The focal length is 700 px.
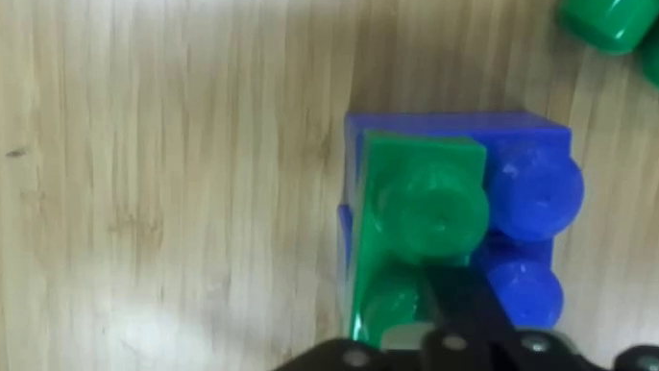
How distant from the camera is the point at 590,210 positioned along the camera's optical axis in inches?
9.86

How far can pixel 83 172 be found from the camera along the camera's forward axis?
0.24 meters

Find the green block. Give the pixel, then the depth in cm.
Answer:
[412,235], 16.5 cm

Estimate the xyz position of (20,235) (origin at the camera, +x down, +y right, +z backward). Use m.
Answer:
(0.017, -0.106, -0.242)

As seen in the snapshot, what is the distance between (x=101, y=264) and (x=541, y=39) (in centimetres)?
16.8

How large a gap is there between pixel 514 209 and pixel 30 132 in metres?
0.16

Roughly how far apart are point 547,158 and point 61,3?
0.509 ft

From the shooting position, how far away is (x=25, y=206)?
0.24m

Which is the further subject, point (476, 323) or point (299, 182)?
point (299, 182)

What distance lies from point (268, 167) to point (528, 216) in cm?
9.5

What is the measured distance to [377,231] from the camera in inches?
6.82

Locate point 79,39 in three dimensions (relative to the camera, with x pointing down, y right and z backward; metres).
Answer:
(-0.046, -0.080, -0.229)

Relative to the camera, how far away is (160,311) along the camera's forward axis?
0.824 ft

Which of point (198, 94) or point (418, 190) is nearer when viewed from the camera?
point (418, 190)

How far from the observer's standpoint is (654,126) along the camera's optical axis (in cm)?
24.5

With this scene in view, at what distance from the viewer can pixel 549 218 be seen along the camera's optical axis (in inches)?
7.23

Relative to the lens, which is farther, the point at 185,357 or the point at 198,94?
the point at 185,357

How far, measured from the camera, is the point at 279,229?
247mm
